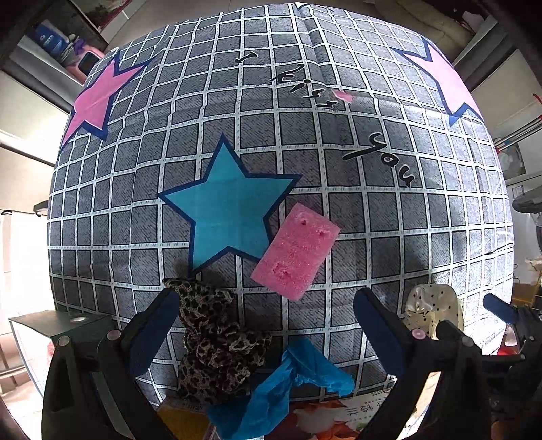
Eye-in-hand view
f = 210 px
**Question:** Checking: how far is the grey checked cloth located at (x=339, y=203) from my camera right now? Roughly is fine. Write numbers in words.
**Answer:** Eighteen centimetres.

**Question:** Depth estimate for the pink sponge located at (x=295, y=251), please. Roughly is fine. Write numbers in words.
**Answer:** Sixteen centimetres.

**Question:** If you measured straight from the pink sponge located at (x=295, y=251) to the leopard-print scrunchie located at (x=217, y=342) with a ruler, what would you get? Roughly is fine. Write numbers in words.
**Answer:** Nine centimetres.

**Question:** Is the leopard-print scrunchie located at (x=217, y=342) nearer to the camera than the point at (x=288, y=143), or the other way round?
**Answer:** The leopard-print scrunchie located at (x=217, y=342).

**Question:** what is distance of the crumpled blue glove located at (x=288, y=382) to the camera
Roughly is fine. Write numbers in words.
**Answer:** Fifteen centimetres.

**Question:** How far is the point at (x=264, y=243) from where the picture was taken? Roughly is fine. Write numbers in words.
**Answer:** Eighteen centimetres.

**Question:** Give me the direct distance from the grey checked cloth located at (x=339, y=203) to the point at (x=327, y=99). Roughly is fine. Write numbers in words.
**Answer:** Twelve centimetres.

**Question:** Give the depth of the point at (x=91, y=278) relative to the camera. Roughly is fine. Write numbers in words.
**Answer:** Nineteen centimetres.

